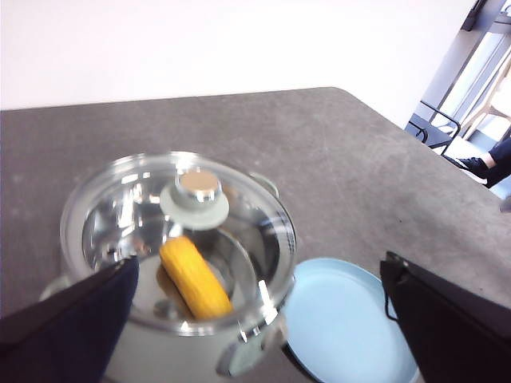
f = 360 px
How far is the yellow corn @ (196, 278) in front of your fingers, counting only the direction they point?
About 23.7 cm along the axis.
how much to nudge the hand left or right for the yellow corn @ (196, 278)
7.4 cm to the left.
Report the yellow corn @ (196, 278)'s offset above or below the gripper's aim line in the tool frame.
Approximately 16.4 cm down.
